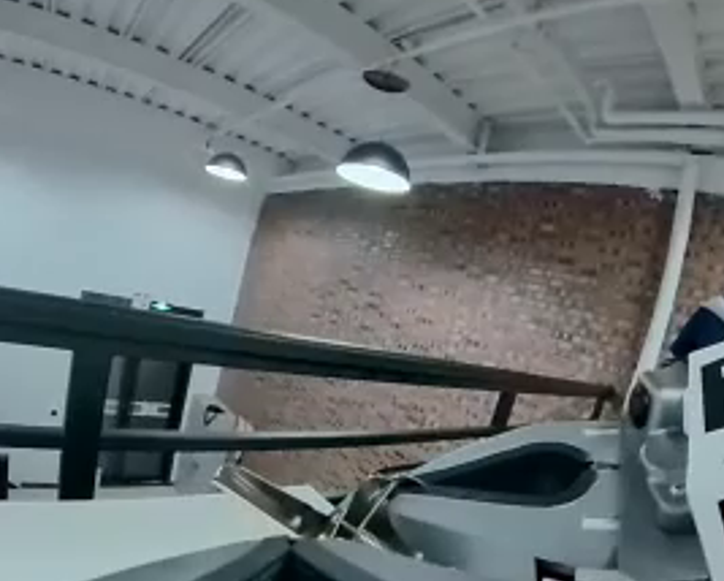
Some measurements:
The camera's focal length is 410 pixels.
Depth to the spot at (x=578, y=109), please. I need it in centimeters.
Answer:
About 280.1 centimeters from the camera.
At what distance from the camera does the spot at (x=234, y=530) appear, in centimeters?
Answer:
46.7 centimeters from the camera.
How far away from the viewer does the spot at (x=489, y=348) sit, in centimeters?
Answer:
It's roughly 334.0 centimeters from the lens.
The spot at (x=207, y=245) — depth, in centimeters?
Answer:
It's about 594.3 centimeters away.
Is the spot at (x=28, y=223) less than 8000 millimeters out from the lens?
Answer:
yes
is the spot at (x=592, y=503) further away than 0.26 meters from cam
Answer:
no
